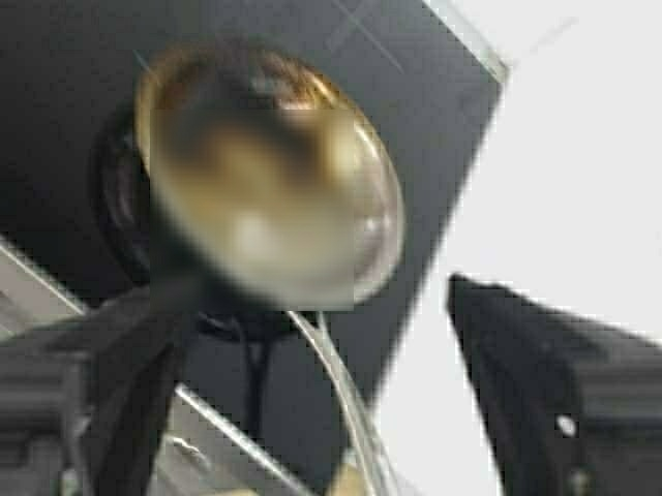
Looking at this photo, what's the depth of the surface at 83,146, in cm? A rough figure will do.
38 centimeters.
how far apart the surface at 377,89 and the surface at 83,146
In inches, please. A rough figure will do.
11 inches.
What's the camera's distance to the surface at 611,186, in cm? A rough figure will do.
80 centimeters.
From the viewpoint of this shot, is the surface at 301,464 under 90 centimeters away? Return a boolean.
True
